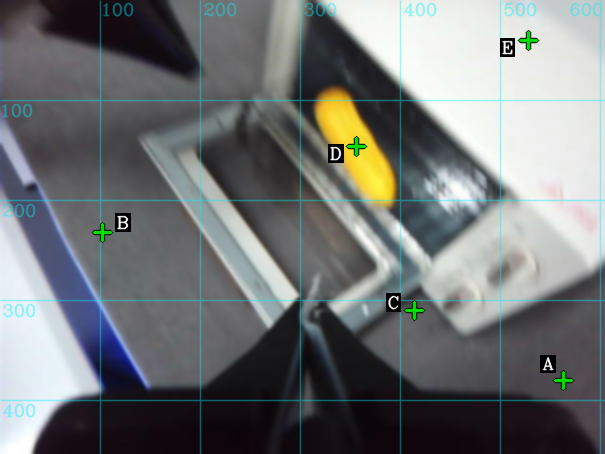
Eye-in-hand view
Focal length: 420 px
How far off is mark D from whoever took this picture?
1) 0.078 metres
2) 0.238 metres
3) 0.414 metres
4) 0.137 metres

3

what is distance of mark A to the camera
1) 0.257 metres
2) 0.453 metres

2

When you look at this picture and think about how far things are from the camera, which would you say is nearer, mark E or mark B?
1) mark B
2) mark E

2

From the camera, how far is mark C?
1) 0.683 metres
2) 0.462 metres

2

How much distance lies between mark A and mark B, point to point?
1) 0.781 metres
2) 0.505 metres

2

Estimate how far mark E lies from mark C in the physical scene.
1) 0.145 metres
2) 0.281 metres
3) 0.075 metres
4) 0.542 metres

2

